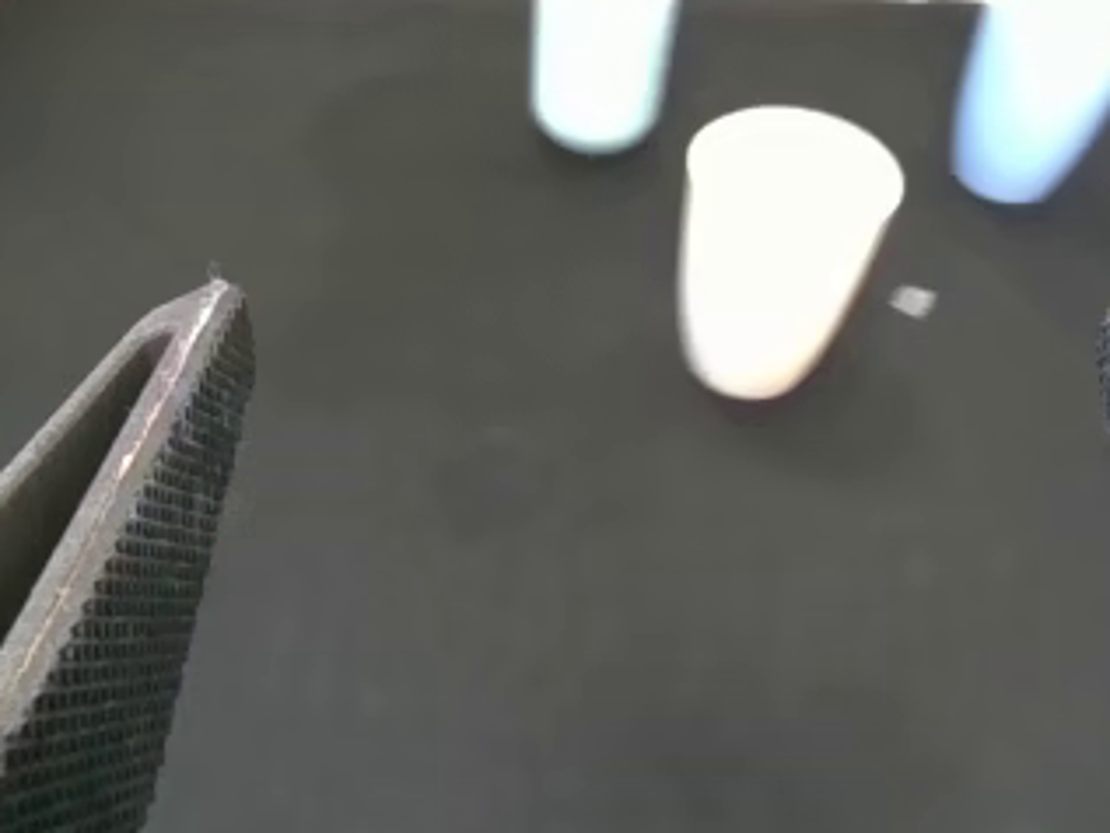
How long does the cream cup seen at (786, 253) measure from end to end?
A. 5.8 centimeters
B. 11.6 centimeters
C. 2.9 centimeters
B
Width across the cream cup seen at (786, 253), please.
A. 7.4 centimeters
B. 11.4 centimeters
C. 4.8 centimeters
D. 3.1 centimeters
A
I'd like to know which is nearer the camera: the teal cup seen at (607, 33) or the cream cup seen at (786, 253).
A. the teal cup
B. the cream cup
B
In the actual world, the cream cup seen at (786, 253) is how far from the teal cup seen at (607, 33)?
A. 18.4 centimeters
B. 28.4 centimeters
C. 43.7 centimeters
A
